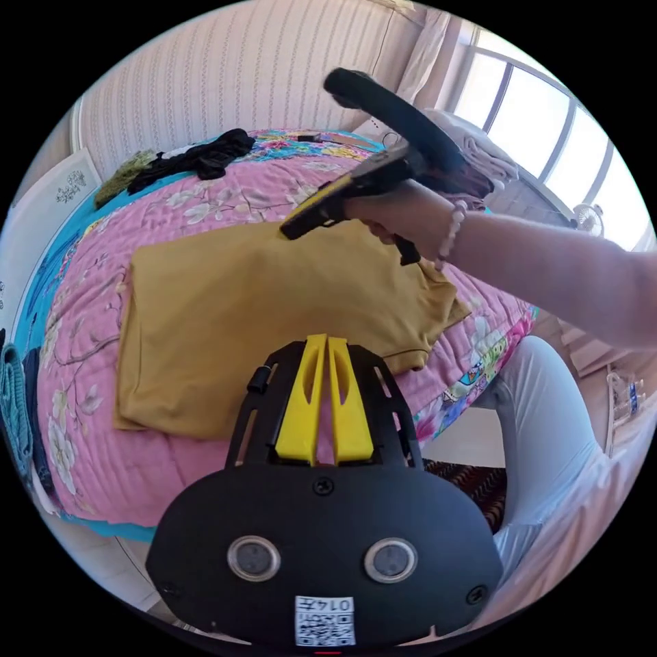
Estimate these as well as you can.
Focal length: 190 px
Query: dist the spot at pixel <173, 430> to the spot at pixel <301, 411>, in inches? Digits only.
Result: 6.2
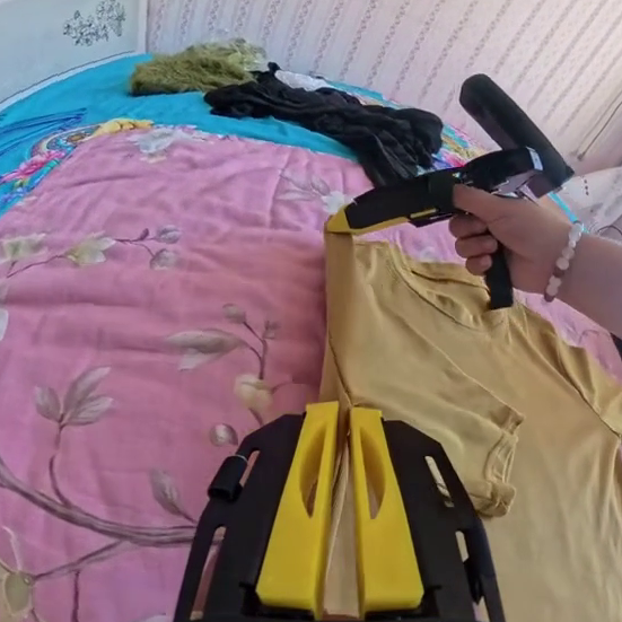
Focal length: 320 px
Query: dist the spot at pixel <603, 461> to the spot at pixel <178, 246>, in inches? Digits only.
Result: 21.0
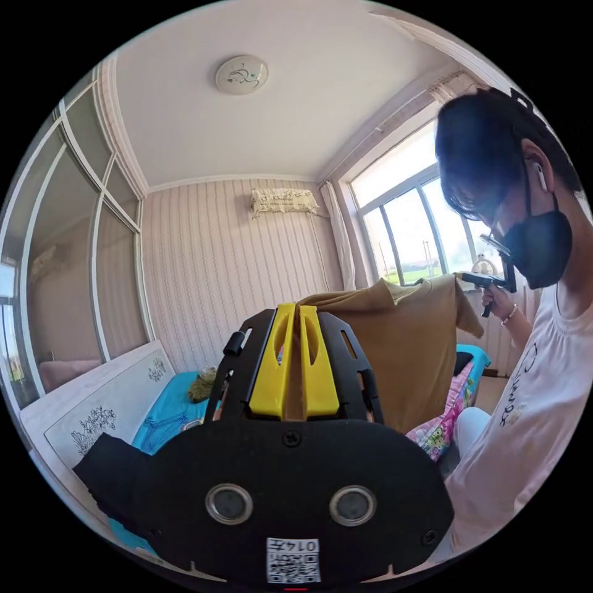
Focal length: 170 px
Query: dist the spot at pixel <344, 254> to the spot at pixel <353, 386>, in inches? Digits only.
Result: 99.2
